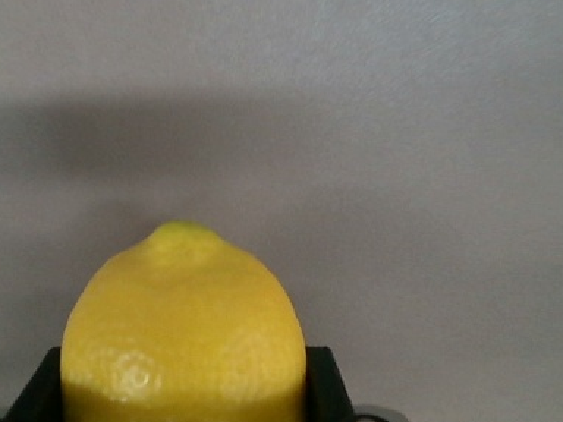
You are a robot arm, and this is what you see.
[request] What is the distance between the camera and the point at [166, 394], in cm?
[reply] 12.6 cm
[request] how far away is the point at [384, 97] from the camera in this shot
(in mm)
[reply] 206 mm
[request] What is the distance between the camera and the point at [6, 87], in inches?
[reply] 7.8 in
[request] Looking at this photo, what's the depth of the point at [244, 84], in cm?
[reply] 20.1 cm
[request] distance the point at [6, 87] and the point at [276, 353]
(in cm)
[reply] 14.0 cm
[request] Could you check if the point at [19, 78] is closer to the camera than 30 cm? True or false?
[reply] true
